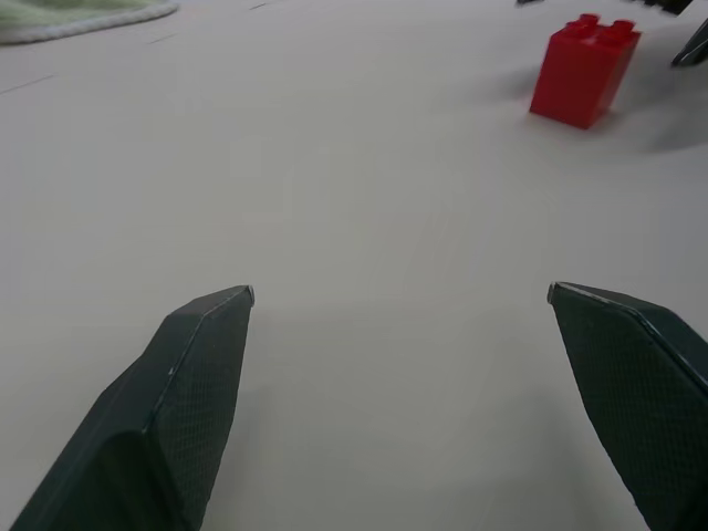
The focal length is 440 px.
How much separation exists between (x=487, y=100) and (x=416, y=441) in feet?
0.611

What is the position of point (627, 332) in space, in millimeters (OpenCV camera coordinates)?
(47, 11, 73)

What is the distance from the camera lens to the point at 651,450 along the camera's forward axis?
68 mm

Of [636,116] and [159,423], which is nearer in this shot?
[159,423]

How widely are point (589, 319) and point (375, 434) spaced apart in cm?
5.2

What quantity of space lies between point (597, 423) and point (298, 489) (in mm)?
60

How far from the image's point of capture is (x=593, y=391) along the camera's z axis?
8.4 cm

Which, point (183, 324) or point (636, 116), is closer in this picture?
point (183, 324)

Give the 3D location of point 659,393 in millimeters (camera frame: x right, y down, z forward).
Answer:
(47, 20, 66)

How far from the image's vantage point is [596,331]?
0.268 ft

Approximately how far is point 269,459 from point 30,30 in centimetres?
35.6

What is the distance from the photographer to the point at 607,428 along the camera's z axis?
0.257 ft

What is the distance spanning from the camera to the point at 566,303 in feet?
0.305

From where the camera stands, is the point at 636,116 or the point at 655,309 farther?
the point at 636,116

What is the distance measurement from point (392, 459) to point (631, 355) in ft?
0.171

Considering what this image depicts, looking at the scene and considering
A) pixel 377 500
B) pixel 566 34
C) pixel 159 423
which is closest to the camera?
pixel 159 423

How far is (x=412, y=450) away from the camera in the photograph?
97 mm

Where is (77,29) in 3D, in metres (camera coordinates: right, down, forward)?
(-0.202, -0.175, 0.315)

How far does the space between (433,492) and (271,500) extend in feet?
0.109

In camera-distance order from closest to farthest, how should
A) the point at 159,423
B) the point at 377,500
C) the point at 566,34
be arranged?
the point at 159,423 < the point at 377,500 < the point at 566,34

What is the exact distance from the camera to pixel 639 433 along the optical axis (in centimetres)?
7.0

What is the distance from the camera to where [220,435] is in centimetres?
7.6

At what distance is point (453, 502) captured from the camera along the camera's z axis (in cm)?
8.8
